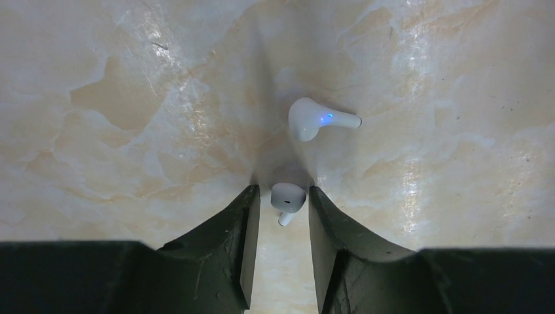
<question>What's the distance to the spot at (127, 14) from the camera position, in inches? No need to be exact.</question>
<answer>Approx. 4 inches.</answer>
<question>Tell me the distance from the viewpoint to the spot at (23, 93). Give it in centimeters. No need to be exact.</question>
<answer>Approx. 12 centimeters.</answer>
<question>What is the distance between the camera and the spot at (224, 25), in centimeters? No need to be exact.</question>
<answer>Approx. 10 centimeters.</answer>
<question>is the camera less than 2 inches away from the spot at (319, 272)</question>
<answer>No.</answer>
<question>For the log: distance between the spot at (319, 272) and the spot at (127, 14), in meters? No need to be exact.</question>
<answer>Approx. 0.11 meters.</answer>
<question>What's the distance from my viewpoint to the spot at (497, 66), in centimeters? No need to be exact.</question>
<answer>Approx. 11 centimeters.</answer>
